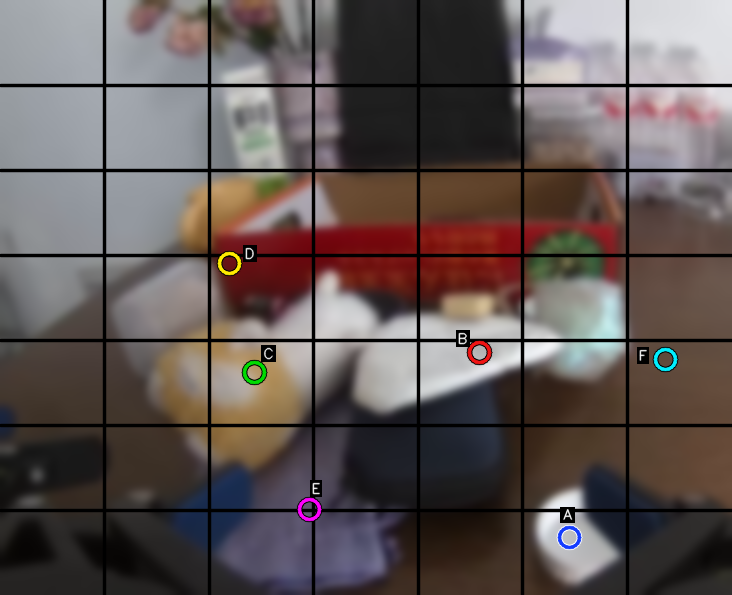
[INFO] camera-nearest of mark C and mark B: mark C
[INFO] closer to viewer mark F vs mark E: mark E
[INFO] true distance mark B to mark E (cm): 11
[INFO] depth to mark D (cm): 43
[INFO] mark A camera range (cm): 18
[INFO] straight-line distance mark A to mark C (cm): 14
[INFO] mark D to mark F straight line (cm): 35
